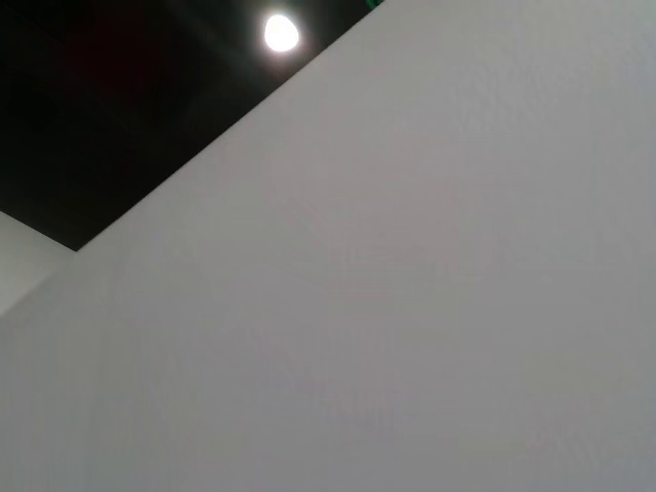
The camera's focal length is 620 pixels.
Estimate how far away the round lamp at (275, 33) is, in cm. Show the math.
Real size: about 17.6 cm
Opposite edges: (263, 33), (298, 33)
Size in the image = 298 - 263 = 35 px
Depth = focal length * real size / size in the image = 620 * 17.6 / 35 = 311.8 cm
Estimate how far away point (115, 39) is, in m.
3.565
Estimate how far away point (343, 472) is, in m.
0.641
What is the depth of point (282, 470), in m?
0.691
